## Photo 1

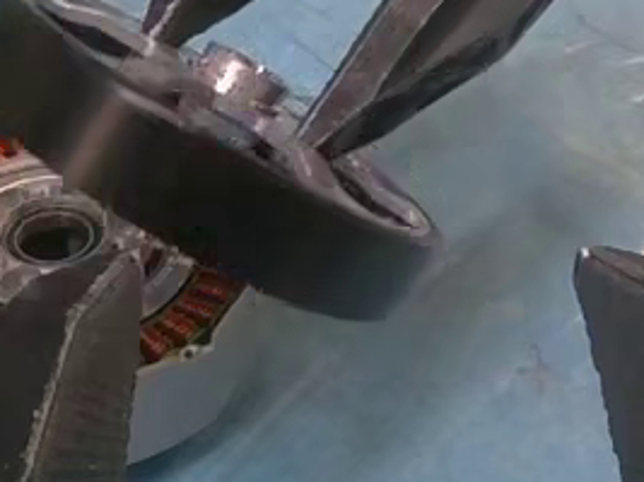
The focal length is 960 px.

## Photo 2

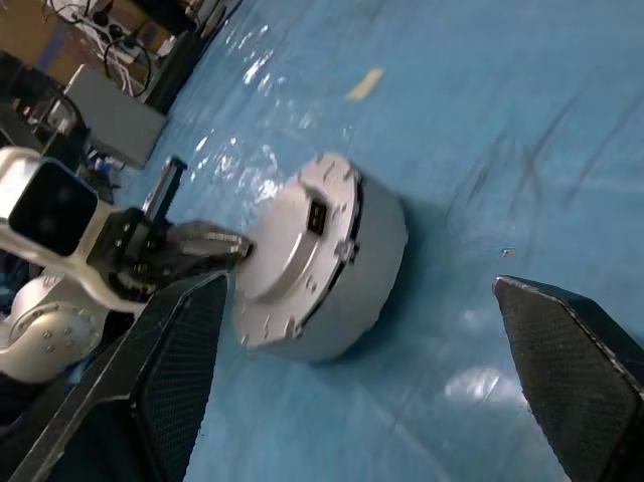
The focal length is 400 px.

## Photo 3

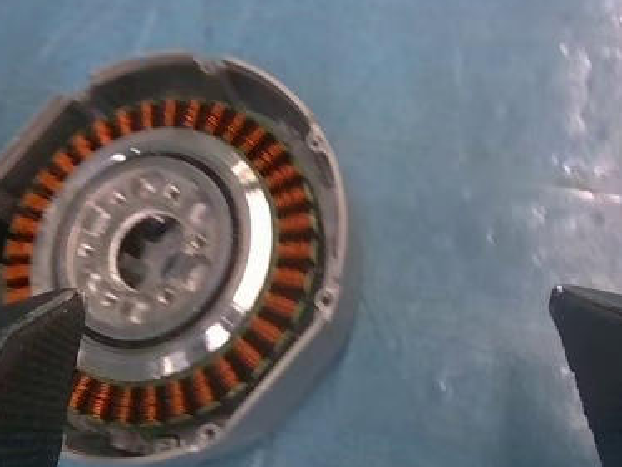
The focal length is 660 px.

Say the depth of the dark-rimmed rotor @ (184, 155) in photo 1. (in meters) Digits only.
0.114
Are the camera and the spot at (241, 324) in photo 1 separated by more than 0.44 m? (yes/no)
No
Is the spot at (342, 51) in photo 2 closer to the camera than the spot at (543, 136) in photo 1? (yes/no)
No
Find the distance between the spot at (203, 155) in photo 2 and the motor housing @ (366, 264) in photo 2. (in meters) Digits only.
0.401
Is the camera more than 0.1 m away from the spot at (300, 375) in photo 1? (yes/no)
Yes
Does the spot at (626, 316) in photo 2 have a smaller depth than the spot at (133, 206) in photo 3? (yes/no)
Yes
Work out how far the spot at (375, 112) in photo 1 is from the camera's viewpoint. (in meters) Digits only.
0.139
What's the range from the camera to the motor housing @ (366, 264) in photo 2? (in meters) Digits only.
0.151
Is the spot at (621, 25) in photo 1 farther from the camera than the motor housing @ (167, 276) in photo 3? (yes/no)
Yes
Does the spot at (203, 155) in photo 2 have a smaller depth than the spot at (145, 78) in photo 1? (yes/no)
No
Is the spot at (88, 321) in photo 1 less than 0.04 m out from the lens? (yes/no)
No
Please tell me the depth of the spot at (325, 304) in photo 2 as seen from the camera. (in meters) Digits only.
0.147
